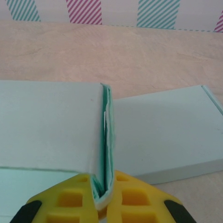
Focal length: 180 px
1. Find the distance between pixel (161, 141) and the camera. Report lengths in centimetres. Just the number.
20.1
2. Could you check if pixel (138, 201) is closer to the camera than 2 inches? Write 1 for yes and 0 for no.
0
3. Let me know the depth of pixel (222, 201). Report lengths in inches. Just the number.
8.0
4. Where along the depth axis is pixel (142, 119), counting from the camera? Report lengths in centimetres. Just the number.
21.9
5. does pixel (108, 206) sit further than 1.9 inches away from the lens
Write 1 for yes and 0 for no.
1
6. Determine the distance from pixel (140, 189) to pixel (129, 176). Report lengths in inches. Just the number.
0.5
